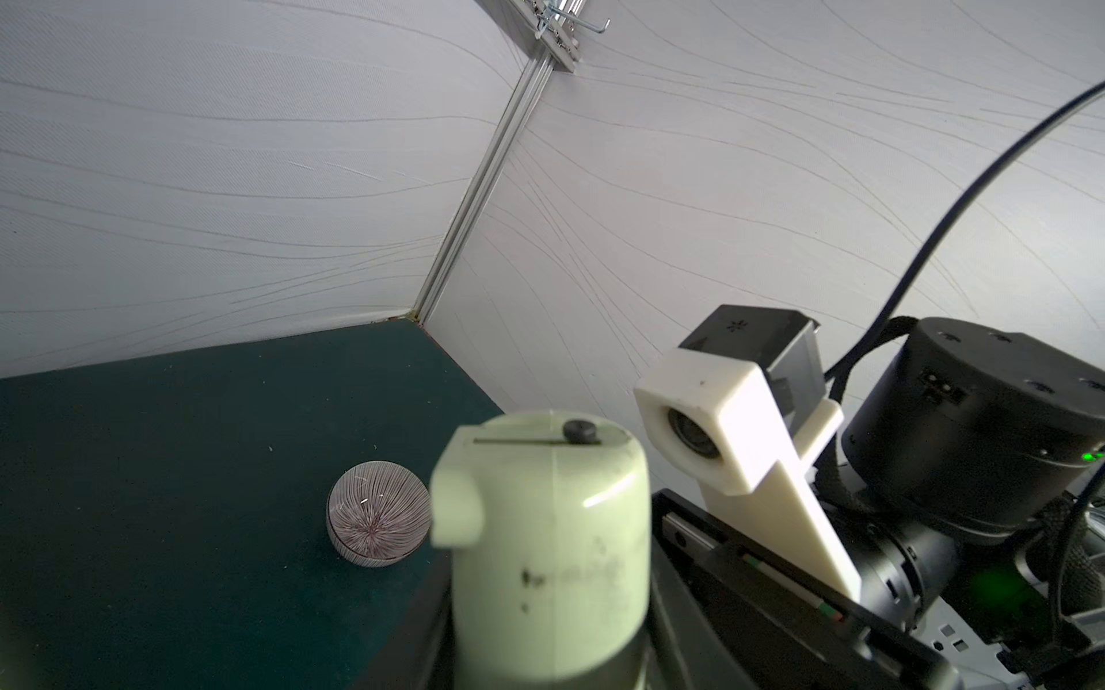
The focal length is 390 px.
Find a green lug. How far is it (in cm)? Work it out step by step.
Pixel: (456, 508)
Opposite edges: (452, 553), (650, 542)
Apparent size = sqrt((650 - 452)^2 + (553 - 542)^2) = 198 px
Physical size: about 3.6 cm
Depth = focal length * physical size / apparent size = 390 * 3.6 / 198 = 7.1 cm
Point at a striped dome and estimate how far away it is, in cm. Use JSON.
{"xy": [380, 513], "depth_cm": 45.8}
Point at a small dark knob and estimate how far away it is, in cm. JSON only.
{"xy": [581, 429], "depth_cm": 7.4}
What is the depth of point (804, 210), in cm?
56.4
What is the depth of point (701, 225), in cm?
62.7
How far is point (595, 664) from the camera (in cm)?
6.5
